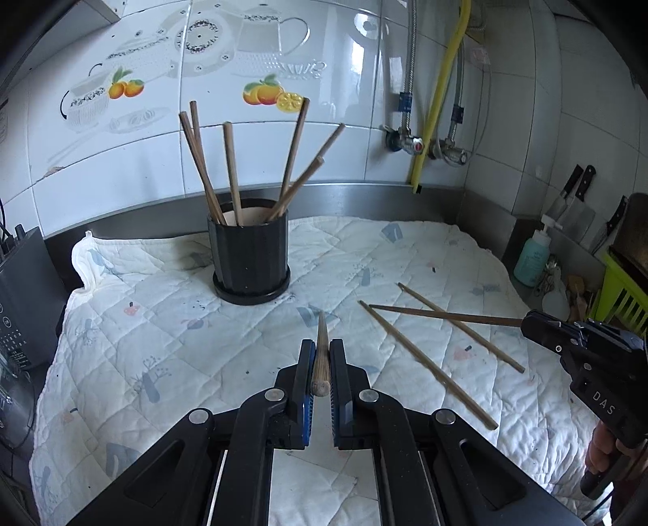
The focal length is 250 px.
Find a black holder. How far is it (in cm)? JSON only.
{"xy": [250, 256], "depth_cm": 28.4}
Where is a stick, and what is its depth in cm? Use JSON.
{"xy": [419, 355], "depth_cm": 26.3}
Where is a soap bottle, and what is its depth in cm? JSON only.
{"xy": [529, 267], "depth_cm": 40.8}
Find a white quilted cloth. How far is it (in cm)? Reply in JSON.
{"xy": [152, 347], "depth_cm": 23.5}
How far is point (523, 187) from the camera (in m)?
0.421
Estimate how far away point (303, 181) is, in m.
0.210
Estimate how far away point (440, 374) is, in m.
0.239
